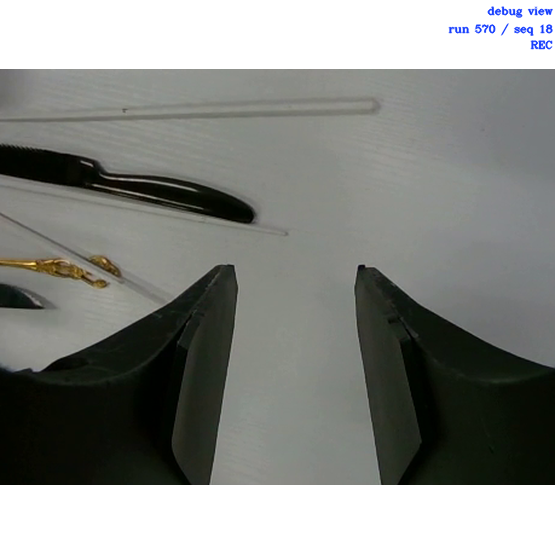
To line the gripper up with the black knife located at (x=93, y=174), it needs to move 5 inches left.
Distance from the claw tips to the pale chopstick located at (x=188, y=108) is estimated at 6 inches.
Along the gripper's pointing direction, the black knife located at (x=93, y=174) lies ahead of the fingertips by 5 inches.
